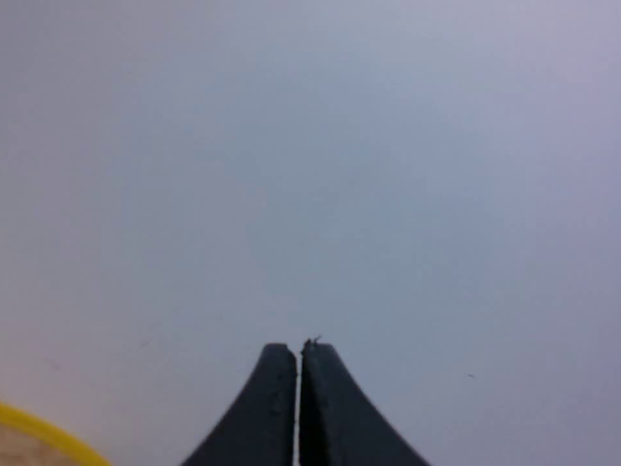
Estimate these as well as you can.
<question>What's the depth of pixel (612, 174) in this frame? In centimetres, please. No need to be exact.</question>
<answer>68</answer>
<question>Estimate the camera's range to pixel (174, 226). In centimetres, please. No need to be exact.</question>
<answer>61</answer>
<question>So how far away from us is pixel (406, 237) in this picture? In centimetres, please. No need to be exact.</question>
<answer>65</answer>
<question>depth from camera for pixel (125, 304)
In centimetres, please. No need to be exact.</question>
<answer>61</answer>
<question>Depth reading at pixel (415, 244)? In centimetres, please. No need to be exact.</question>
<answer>66</answer>
